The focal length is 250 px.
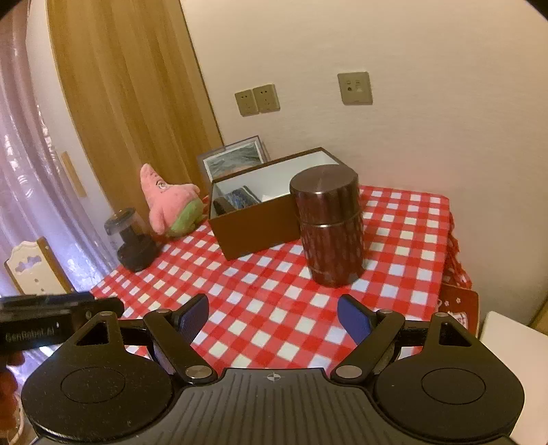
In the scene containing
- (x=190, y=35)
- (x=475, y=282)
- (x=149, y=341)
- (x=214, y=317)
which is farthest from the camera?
(x=190, y=35)

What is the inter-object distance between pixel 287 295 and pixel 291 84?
0.585 meters

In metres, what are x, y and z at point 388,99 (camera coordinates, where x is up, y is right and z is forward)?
(0.340, 0.288, 0.531)

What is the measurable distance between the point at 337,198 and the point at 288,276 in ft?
0.694

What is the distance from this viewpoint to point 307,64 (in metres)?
0.591

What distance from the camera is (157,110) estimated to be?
2.320 feet

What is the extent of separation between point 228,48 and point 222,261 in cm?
68.9

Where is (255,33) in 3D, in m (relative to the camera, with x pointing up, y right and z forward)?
(0.612, -0.056, 0.600)

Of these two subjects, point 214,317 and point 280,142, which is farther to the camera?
point 280,142

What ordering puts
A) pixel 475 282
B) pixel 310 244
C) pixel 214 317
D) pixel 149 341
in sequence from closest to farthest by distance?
pixel 149 341, pixel 310 244, pixel 214 317, pixel 475 282

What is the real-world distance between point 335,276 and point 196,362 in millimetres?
392

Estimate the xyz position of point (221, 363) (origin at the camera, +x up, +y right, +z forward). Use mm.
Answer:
(-206, -85, 373)

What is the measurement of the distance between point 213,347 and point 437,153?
2.199 feet

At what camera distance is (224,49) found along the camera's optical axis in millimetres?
688

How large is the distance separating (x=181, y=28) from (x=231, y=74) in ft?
0.971

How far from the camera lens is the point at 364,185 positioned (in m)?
0.719

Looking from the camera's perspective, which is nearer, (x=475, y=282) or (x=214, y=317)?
(x=214, y=317)

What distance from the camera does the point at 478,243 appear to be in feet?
1.901

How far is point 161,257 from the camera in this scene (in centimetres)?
67.9

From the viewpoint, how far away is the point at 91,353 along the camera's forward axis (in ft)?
0.179

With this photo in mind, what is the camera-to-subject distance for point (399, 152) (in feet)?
1.971

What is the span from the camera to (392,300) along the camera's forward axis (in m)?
0.387
